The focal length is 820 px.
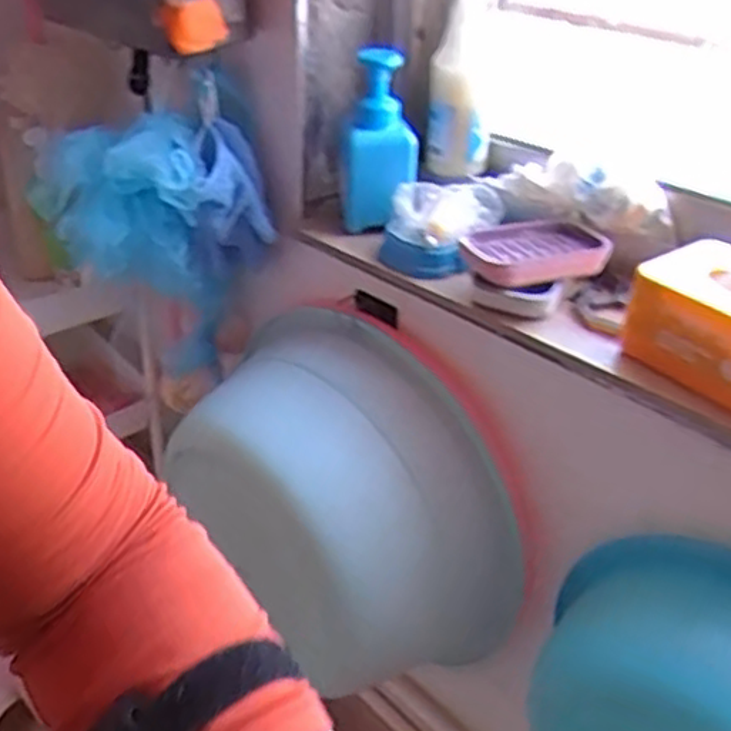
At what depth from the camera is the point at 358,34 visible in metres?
0.75

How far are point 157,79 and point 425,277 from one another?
1.188 ft

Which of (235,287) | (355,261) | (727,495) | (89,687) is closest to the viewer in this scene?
(89,687)

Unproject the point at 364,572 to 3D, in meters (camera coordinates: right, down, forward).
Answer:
(-0.001, 0.189, 0.757)

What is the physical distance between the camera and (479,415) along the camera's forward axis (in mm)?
785

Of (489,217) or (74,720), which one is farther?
(489,217)

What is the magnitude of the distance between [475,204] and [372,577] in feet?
1.18

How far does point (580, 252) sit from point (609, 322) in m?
0.06

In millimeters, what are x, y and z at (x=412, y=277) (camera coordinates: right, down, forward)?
(44, -82, 762)

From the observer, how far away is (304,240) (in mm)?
852

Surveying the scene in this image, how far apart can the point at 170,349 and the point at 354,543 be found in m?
0.42

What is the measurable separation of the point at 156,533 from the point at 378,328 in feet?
1.65

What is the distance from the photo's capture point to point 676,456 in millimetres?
654

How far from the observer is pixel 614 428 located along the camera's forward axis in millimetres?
684

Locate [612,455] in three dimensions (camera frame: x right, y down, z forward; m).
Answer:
(0.208, 0.076, 0.699)

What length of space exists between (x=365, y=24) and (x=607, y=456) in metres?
0.44

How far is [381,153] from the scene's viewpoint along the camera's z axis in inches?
30.30

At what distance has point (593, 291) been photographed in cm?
71.2

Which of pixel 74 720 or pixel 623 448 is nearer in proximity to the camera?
pixel 74 720

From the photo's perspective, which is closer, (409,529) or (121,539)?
(121,539)

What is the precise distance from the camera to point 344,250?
0.81 m

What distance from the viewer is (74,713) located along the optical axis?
305 mm

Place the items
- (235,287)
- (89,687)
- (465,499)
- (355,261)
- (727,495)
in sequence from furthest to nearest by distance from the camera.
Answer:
(235,287), (355,261), (465,499), (727,495), (89,687)
